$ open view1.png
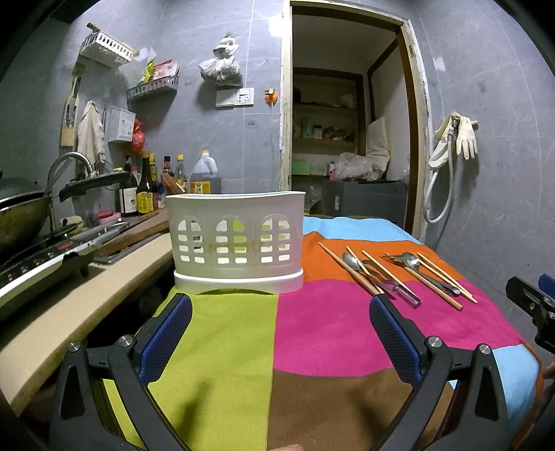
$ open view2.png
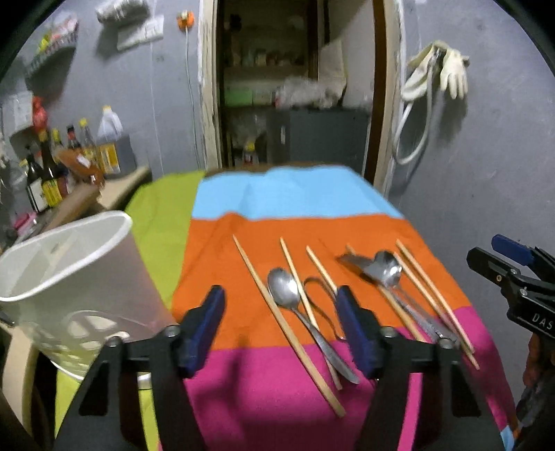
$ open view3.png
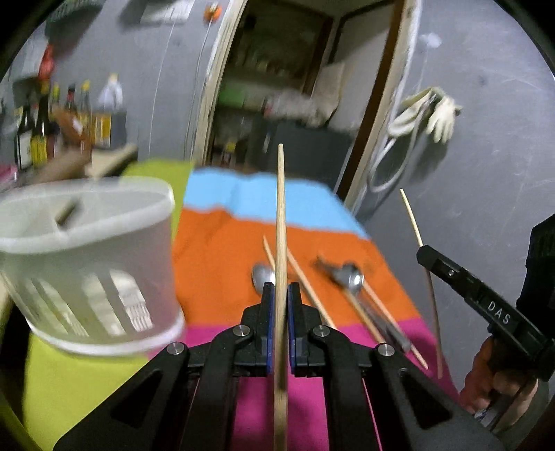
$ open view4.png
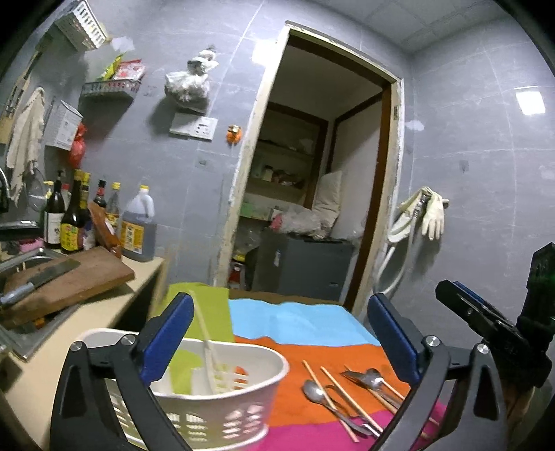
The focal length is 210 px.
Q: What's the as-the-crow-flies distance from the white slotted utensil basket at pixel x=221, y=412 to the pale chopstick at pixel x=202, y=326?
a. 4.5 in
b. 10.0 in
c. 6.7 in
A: b.
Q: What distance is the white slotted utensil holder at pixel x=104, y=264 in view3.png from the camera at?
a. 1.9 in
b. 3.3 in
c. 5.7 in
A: b.
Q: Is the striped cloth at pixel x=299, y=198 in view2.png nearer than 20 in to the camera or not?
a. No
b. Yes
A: b.
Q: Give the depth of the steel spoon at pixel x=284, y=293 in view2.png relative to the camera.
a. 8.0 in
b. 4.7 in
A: a.
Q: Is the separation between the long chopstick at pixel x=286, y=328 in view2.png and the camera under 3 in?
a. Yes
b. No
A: b.
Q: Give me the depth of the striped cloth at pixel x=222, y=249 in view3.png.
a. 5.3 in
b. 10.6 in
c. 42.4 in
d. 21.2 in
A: b.
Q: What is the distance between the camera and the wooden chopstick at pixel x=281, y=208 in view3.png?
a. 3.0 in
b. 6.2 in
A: b.
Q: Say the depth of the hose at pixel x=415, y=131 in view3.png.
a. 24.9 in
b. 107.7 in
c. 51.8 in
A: a.
